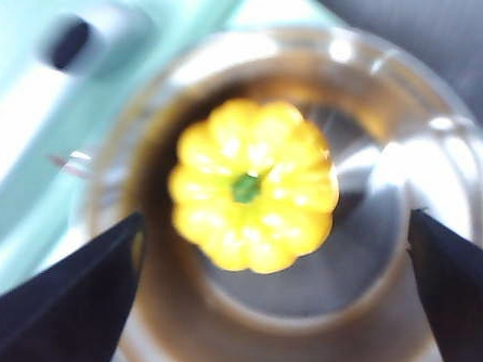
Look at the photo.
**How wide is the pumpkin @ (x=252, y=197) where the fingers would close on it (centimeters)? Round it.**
8 cm

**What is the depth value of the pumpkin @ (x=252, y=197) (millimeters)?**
211 mm

